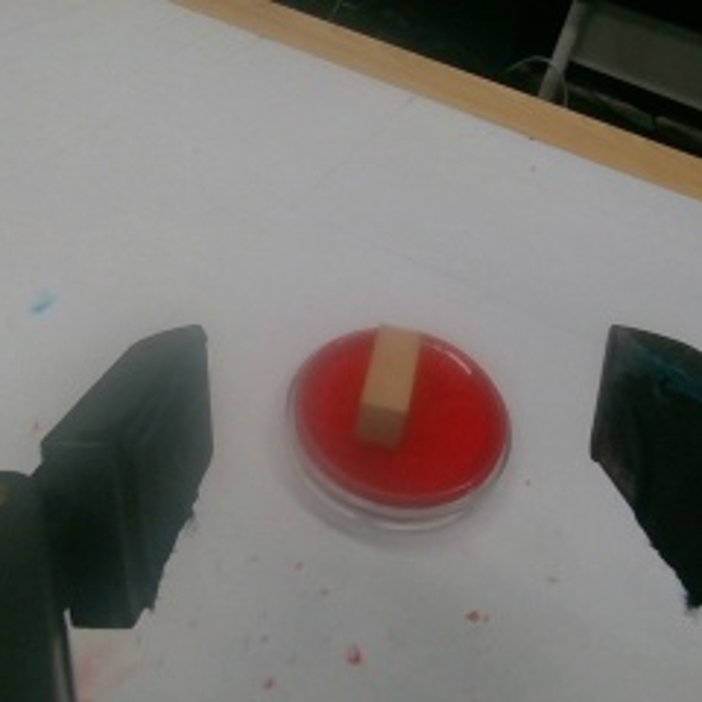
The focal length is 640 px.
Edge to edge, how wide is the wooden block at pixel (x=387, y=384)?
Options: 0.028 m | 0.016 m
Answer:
0.016 m
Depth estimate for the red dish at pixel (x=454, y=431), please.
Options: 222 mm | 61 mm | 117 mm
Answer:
222 mm
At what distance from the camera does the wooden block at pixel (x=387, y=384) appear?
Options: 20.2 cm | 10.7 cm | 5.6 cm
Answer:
20.2 cm
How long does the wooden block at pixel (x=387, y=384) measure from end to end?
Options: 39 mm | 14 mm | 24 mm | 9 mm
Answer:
39 mm
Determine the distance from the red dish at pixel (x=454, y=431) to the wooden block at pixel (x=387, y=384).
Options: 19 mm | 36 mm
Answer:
36 mm
